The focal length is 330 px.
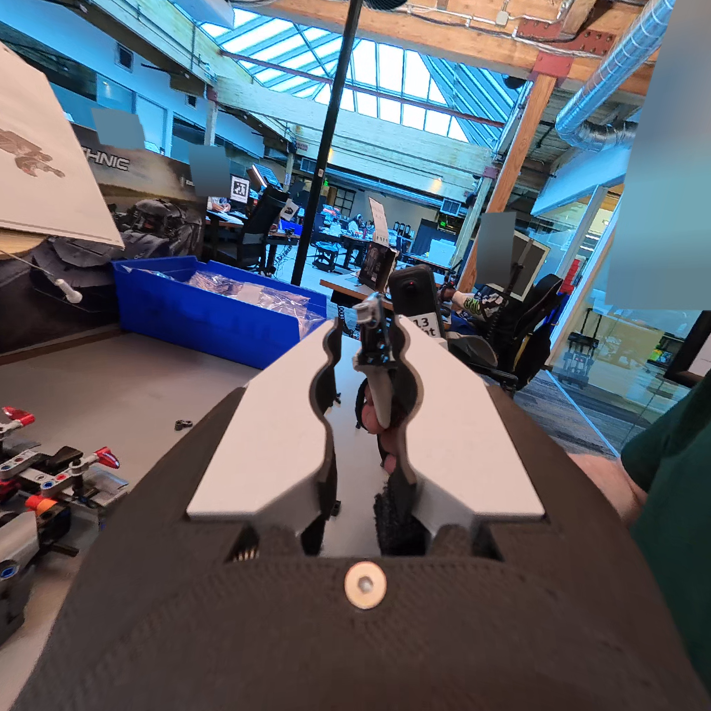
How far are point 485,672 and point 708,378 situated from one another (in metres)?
0.421

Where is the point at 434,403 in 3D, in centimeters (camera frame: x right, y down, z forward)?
(2.1, 1.3, 8.7)

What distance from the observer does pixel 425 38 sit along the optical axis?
3452 mm

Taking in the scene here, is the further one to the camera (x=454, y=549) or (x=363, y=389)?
(x=363, y=389)

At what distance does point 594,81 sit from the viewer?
2.803m

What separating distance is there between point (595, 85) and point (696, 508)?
3.989 meters

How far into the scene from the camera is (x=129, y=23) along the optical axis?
16.717ft

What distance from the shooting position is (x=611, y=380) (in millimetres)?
3750

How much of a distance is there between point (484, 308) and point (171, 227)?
171.9cm

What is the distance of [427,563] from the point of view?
5.1 cm

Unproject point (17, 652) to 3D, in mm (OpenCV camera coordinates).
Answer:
(-172, 152, 177)

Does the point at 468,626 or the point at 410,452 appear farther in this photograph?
the point at 410,452

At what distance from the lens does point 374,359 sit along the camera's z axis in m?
0.186

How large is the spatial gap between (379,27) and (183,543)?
494.1cm

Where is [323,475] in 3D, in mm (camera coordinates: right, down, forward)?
(-6, 26, 71)

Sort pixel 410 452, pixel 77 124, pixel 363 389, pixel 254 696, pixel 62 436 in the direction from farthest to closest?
pixel 77 124
pixel 62 436
pixel 363 389
pixel 410 452
pixel 254 696

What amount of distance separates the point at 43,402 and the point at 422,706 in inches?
17.35

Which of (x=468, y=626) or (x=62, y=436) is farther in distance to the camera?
(x=62, y=436)

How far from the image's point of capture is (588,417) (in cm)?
294.6

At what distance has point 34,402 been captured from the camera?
0.341 m

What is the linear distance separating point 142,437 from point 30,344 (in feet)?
0.761

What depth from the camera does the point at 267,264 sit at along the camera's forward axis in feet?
12.259

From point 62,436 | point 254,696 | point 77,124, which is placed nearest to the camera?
point 254,696
